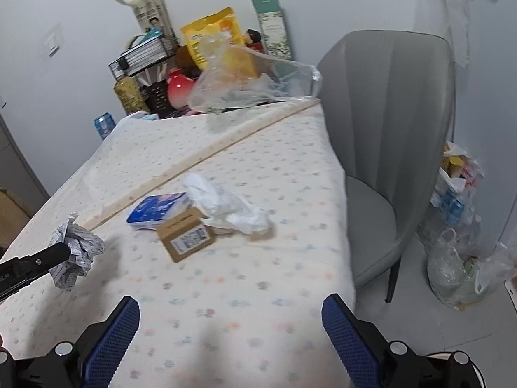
Question: Depth-wise, the rumpled white tissue at (229,208) or the grey chair at (386,142): which comes first?
Answer: The closer one is the rumpled white tissue.

Question: Depth-wise, the wad at (75,249) or the blue tissue pack at (157,210): which comes first?
Answer: The closer one is the wad.

Question: Depth-wise, the table at (229,356) or the small brown cardboard box at (188,235): which comes first?
Answer: The closer one is the table.

Question: Please work out how wide the small brown cardboard box at (188,235) is.
Answer: Close to 4.2 cm.

